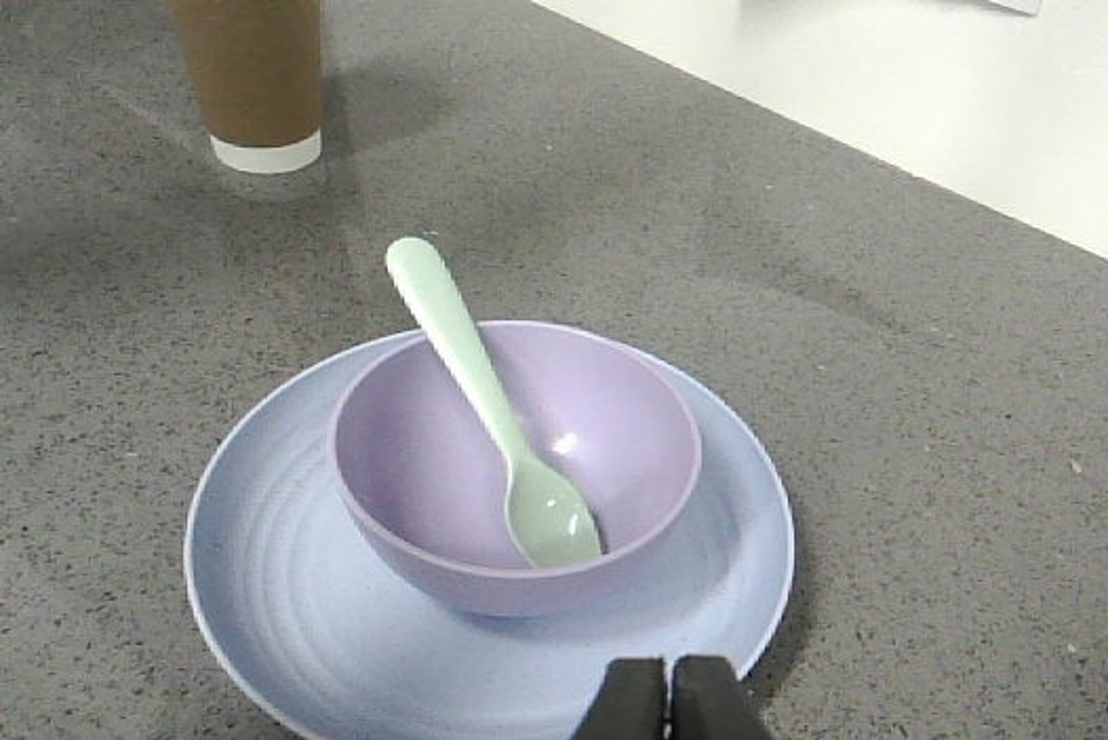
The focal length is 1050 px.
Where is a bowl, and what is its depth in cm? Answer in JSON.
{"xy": [418, 464], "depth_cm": 41.4}
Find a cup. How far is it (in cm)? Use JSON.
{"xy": [249, 51], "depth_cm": 52.2}
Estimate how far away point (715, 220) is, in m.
0.60
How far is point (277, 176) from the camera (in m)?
0.57
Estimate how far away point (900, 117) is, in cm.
65.7
